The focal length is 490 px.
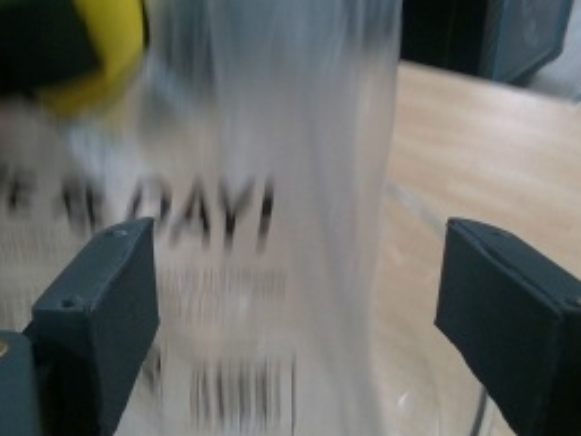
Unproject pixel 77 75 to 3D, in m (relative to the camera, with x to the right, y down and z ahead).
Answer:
(-0.048, -0.032, 0.107)

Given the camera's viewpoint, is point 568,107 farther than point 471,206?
Yes

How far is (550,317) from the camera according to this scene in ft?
0.236

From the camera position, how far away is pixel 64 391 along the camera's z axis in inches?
2.57

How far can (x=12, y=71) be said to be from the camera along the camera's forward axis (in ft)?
0.346

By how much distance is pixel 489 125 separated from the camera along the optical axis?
19.45 inches

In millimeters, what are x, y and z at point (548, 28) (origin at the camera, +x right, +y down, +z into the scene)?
(870, -644, 1719)

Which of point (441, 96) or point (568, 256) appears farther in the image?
point (441, 96)

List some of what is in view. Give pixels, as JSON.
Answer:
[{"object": "bag", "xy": [267, 120]}]

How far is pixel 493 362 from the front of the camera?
8.5 cm

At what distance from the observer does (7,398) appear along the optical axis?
2.03 inches

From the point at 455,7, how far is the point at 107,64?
1.415 metres

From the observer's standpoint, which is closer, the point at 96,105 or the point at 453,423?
the point at 96,105

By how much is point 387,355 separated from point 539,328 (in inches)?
9.51

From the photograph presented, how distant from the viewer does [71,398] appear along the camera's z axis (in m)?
0.066

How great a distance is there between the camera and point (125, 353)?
77 mm

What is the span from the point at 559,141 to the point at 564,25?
1626mm

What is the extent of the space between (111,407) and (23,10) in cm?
8.2
